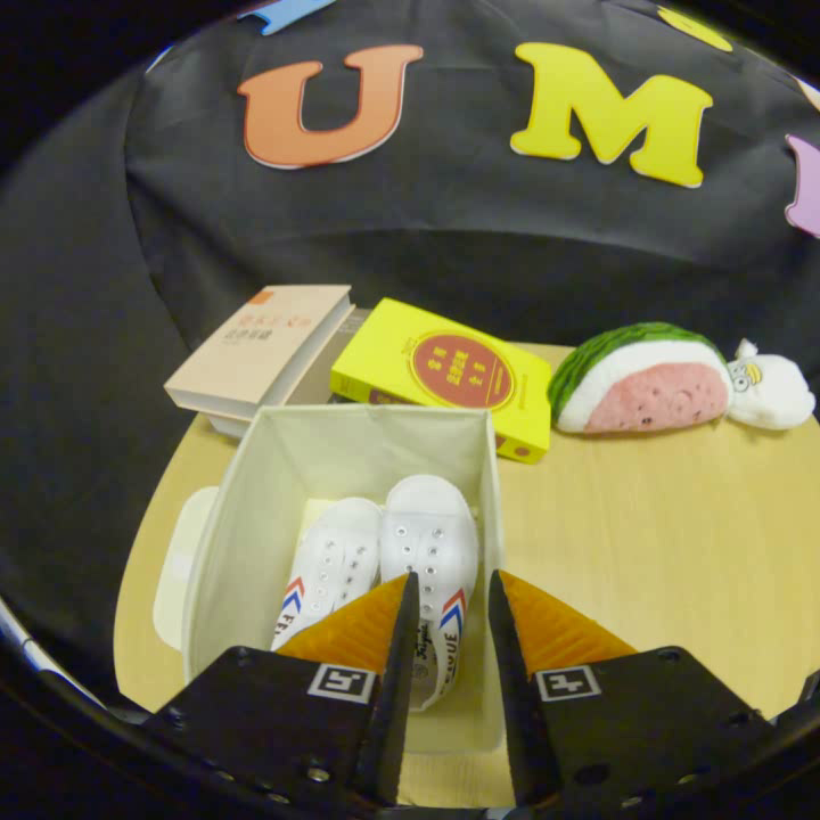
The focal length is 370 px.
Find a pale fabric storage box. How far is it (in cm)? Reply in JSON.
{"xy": [321, 453], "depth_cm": 31.5}
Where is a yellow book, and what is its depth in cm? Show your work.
Pixel: (417, 360)
Edge pixels: (350, 341), (549, 415)
Apparent size = sqrt((549 - 350)^2 + (415 - 341)^2) = 212 px
True size ≈ 27.6 cm
Depth = focal length * true size / apparent size = 370 * 27.6 / 212 = 48.2 cm
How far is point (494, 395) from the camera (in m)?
0.46
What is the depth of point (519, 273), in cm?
58.0
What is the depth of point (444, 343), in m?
0.49
